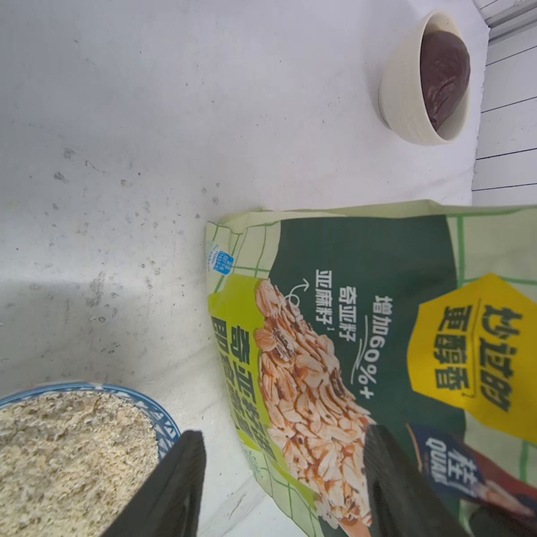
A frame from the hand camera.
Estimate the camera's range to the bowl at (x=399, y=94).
approx. 11.2 inches
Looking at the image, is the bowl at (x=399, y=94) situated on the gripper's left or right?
right
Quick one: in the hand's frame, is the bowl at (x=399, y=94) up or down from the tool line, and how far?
up 3.9 inches
